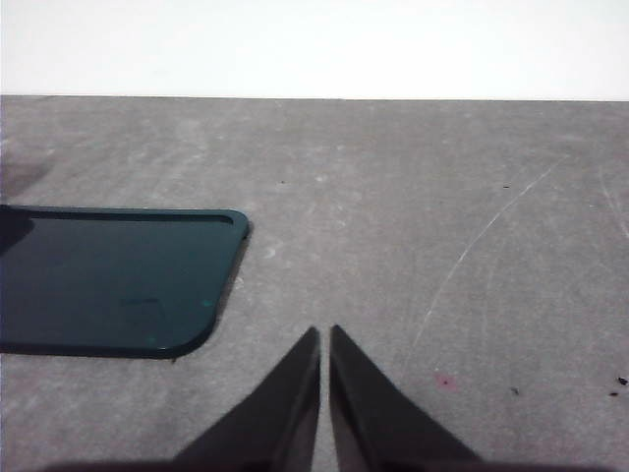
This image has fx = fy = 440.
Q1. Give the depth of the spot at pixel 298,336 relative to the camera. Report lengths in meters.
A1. 0.28 meters, roughly.

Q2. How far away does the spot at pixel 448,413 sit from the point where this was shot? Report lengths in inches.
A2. Somewhere near 9 inches.

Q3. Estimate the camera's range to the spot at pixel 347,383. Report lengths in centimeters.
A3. Maybe 9 centimeters.

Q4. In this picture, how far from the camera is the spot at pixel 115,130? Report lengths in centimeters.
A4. Somewhere near 58 centimeters.

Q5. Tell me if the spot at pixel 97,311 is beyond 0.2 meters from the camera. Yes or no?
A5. yes

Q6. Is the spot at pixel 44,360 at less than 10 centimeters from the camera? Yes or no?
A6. no

